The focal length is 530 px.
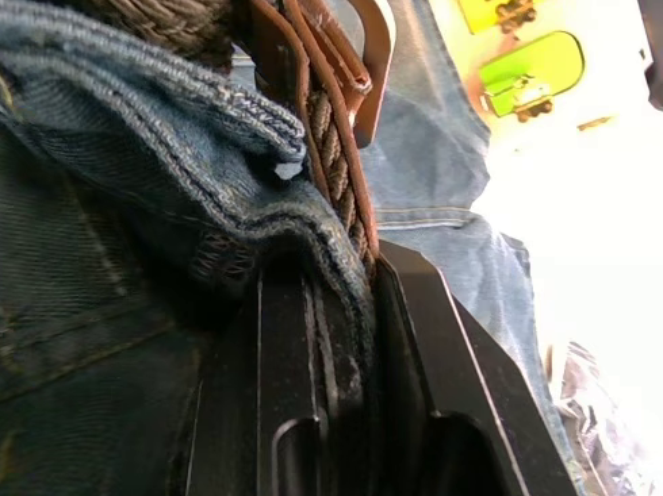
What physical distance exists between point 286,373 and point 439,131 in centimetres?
24.5

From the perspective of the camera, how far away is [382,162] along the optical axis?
0.256m

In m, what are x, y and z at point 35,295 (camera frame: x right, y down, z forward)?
(-0.052, 0.008, 0.089)

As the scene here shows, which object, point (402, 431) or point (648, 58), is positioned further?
point (648, 58)

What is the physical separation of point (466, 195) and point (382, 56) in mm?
191

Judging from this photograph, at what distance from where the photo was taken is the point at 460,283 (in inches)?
10.48

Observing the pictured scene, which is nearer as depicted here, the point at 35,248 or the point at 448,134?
the point at 35,248

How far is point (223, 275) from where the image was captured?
95mm

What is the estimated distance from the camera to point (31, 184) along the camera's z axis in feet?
0.311

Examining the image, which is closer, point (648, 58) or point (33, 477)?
point (33, 477)

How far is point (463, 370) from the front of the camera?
0.064m

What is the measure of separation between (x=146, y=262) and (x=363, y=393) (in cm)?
5.7

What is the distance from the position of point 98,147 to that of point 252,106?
24 mm

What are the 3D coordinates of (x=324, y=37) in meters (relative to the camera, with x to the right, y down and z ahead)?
(-0.001, -0.036, 0.093)

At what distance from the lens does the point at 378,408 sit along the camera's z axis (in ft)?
0.228

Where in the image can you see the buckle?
[349, 22]

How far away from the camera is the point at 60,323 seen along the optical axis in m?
0.090

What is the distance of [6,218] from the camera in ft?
0.295
